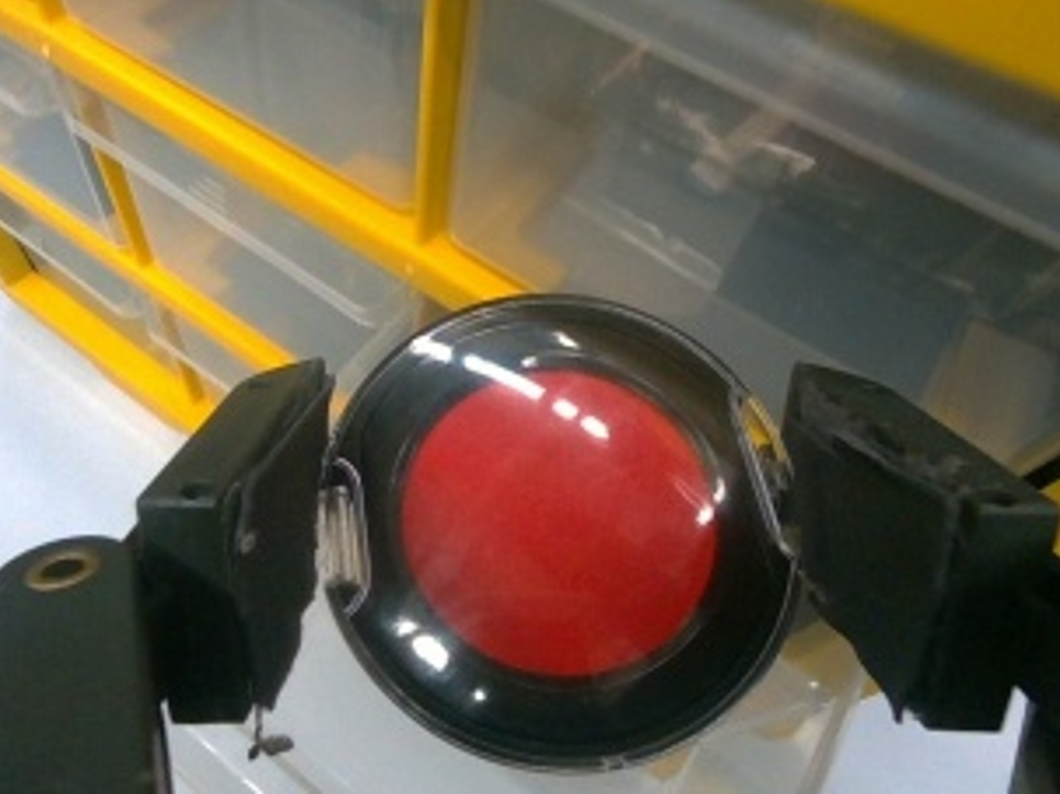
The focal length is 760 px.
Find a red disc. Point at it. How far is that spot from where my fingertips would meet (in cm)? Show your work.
Where the fingertips would meet: at (538, 417), depth ≈ 11.2 cm
Red disc: at (557, 498), depth ≈ 7.9 cm
Forward = object depth - fingertip depth = 7.9 - 11.2 = -3.3 cm
Right of the fingertips ≈ -0.1 cm
Down from the fingertips ≈ 0.6 cm
Straight-line distance = sqrt(forward^2 + right^2 + down^2) = sqrt((-3.3)^2 + (-0.1)^2 + 0.6^2) = 3.4 cm
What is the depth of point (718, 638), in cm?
7.3
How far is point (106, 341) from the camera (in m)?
0.369
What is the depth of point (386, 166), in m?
0.160
